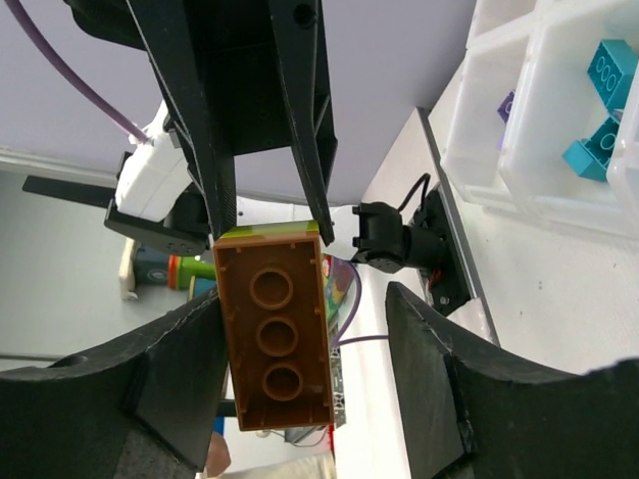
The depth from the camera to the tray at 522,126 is 37.0 cm.
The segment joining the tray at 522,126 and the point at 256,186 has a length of 63.0 cm.
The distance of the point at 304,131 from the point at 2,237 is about 318.5 cm.
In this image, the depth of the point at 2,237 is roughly 259.1 cm.
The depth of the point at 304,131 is 14.9 cm.
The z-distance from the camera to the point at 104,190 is 83.8 cm.
